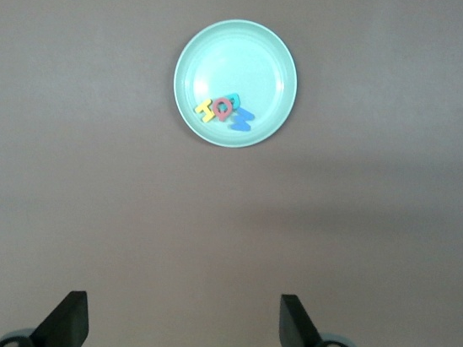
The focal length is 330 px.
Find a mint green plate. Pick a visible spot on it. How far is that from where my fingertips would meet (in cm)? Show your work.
Where the fingertips would meet: pixel (184, 310), depth ≈ 16.4 cm
Mint green plate: pixel (239, 56), depth ≈ 54.2 cm
Forward = object depth − fingertip depth = 54.2 − 16.4 = 37.8 cm
Right of the fingertips ≈ 6.7 cm
Down from the fingertips ≈ -27.8 cm
Distance = √(forward² + right² + down²) = √(37.8² + 6.7² + (-27.8)²) = 47.4 cm
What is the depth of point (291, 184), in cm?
58.7
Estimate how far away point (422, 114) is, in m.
0.553
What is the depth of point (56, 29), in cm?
54.6
